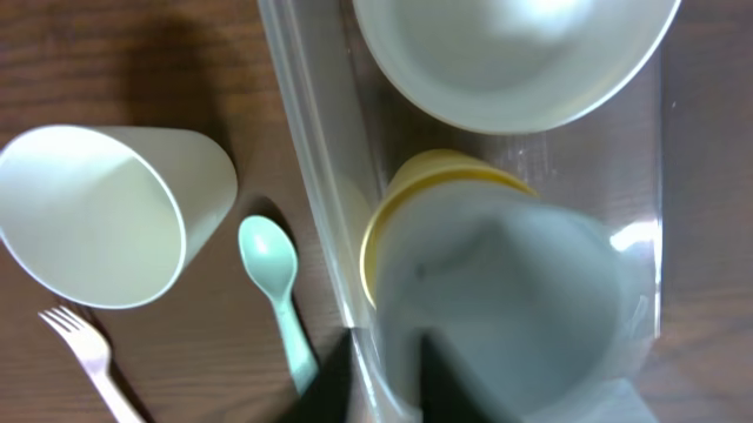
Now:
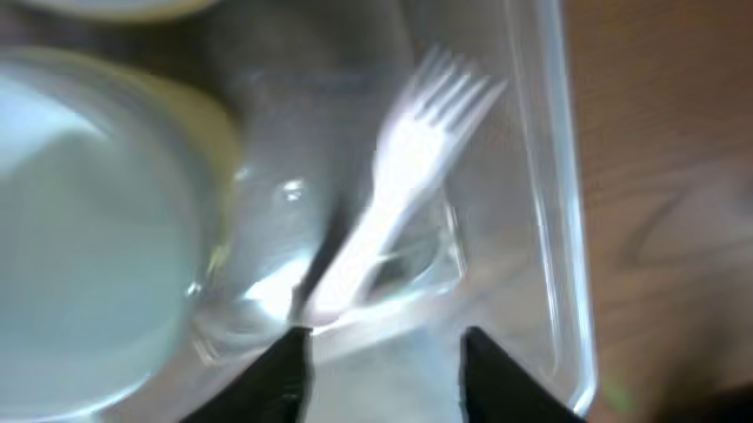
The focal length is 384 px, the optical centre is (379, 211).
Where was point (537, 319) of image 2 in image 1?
[713, 393]
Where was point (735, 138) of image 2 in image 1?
out of view
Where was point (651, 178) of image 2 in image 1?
out of view
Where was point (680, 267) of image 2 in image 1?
out of view
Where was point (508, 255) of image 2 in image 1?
[697, 329]
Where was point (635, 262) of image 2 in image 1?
out of view
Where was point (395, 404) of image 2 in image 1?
out of view
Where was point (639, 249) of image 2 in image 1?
out of view
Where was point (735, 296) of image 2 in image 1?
out of view
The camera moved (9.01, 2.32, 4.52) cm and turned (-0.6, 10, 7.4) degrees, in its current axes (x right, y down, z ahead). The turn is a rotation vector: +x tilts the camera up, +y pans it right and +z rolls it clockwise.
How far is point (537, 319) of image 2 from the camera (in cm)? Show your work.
Match in image 1: (713, 393)
Lens distortion: small
Without the rotation = (713, 393) rotated by (0.6, -10, -7.4) degrees = (626, 331)
Shift in x = 626 - 537 = 89 px
Pixels from centre = 626 - 379 = 247 px
Depth = (focal length * move right - pixels from centre * move ahead) / shift = (384 * 9.01 - 247 * 4.52) / 89 = (3459.84 - 1116.44) / 89 = 2343.4 / 89 = 26.3 cm
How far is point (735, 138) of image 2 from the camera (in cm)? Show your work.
Match in image 1: out of view, so can't triangulate
Estimated depth: about 23.8 cm
